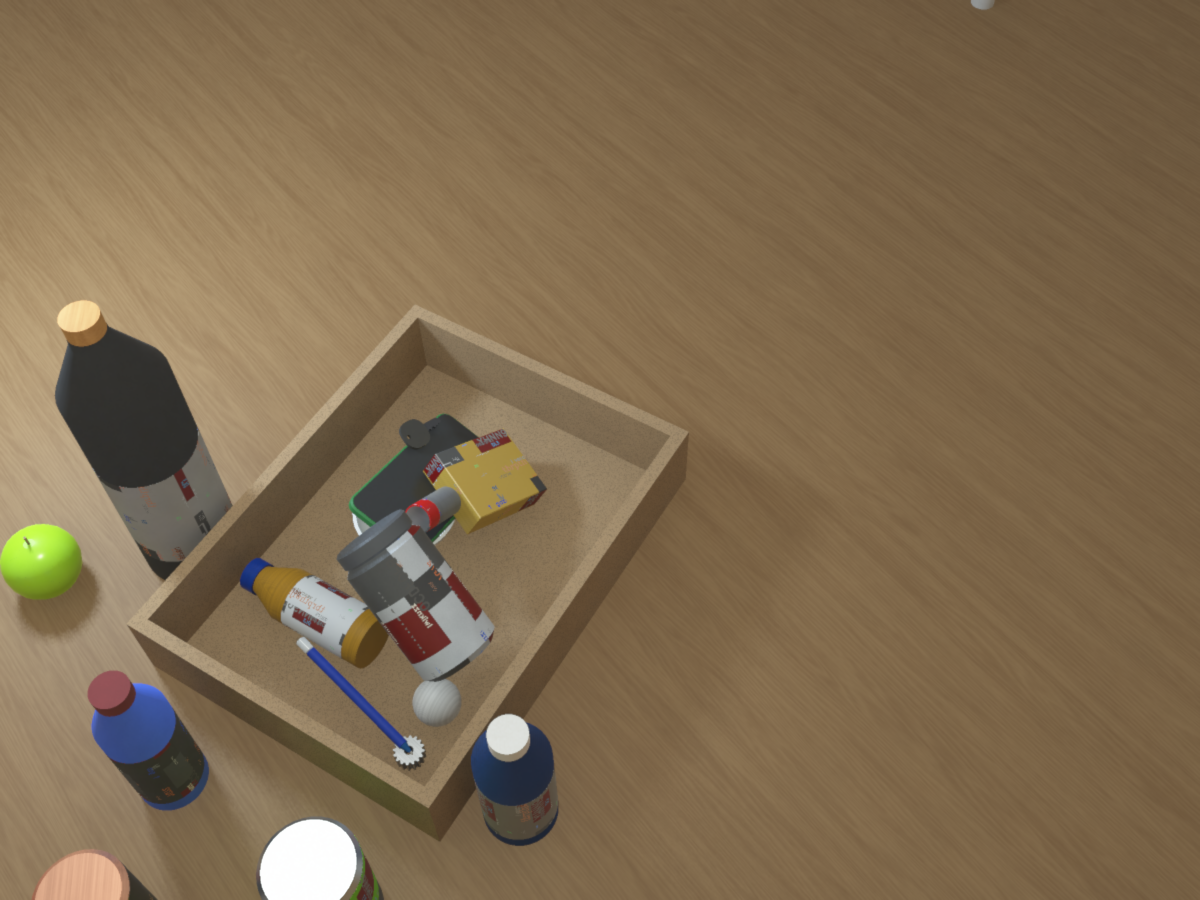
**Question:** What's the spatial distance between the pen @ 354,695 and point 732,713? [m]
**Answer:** 0.312 metres

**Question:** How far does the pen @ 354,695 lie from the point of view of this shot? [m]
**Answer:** 1.064 metres

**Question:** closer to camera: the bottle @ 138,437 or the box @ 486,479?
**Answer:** the bottle

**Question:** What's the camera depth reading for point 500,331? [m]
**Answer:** 1.332 metres

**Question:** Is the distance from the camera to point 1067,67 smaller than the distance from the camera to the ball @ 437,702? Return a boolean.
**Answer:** false

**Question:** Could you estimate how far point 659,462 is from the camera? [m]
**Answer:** 1.143 metres

